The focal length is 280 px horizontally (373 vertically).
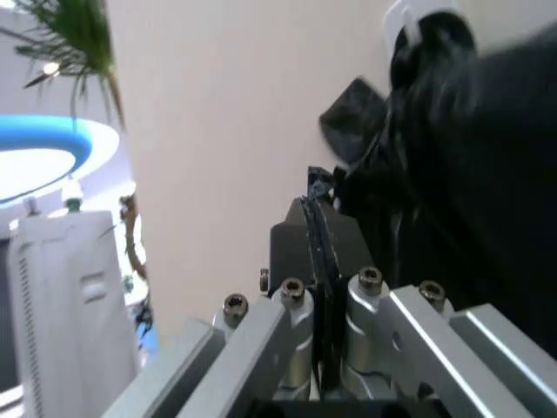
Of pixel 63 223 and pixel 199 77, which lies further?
pixel 63 223

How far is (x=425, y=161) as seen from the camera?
0.166m

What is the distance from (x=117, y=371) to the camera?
3.595 feet

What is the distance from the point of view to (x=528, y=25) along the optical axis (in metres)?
0.173

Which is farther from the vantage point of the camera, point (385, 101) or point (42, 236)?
point (42, 236)

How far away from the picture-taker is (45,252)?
1016 millimetres

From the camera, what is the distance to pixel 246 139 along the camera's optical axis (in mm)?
357

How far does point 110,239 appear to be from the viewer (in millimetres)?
1168

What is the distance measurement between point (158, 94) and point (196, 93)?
0.119 meters

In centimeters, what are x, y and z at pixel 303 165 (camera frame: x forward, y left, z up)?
(30.1, -2.9, 3.6)

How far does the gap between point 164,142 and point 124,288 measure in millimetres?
866

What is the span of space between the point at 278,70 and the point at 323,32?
62 millimetres

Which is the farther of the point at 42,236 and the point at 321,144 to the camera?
the point at 42,236

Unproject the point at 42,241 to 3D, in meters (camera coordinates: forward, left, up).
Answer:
(1.014, 0.851, -0.083)

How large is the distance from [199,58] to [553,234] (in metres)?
0.416

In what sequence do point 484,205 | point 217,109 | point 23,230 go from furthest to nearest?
point 23,230 → point 217,109 → point 484,205

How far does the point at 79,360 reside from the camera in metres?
1.022

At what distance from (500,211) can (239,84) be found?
0.977 ft

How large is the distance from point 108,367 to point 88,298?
0.700ft

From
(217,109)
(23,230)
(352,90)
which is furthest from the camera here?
(23,230)

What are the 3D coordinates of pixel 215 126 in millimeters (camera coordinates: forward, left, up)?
(399, 86, 90)

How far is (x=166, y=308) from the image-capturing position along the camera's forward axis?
528 millimetres

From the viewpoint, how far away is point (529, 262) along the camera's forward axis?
0.140 metres
